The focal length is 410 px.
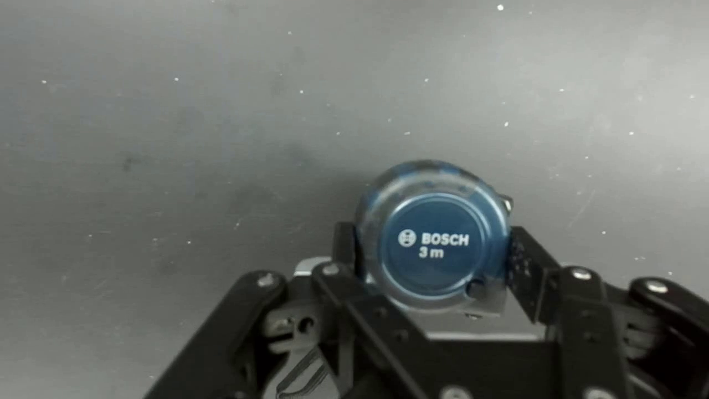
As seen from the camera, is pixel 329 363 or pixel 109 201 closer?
pixel 329 363

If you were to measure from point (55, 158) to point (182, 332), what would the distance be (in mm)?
119

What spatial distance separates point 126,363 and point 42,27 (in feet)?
0.62

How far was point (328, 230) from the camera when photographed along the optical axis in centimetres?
23.1

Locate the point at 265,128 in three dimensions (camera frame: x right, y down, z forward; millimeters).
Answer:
(-49, -40, 219)

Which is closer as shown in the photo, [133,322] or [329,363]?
[329,363]

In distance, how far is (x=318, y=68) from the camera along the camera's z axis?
215mm

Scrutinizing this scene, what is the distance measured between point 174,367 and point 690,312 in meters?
0.12

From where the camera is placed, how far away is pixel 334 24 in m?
0.21

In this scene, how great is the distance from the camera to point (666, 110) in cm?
22.4

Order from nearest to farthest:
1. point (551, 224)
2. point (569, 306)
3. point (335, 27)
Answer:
point (569, 306)
point (335, 27)
point (551, 224)

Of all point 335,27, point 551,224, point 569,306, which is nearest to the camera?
point 569,306

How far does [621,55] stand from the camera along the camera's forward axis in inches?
8.58

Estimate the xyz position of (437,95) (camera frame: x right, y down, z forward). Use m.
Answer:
(0.044, -0.057, 0.219)

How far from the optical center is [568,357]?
0.08 m

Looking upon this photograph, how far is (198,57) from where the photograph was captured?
0.695 feet

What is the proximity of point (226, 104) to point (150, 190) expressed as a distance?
0.06m

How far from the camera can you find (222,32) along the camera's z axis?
0.21 metres

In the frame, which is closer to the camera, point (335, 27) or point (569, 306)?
point (569, 306)

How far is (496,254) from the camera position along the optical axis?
0.15 metres

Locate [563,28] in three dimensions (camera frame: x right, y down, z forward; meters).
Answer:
(0.109, -0.091, 0.215)

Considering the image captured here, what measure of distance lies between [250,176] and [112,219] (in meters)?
0.08
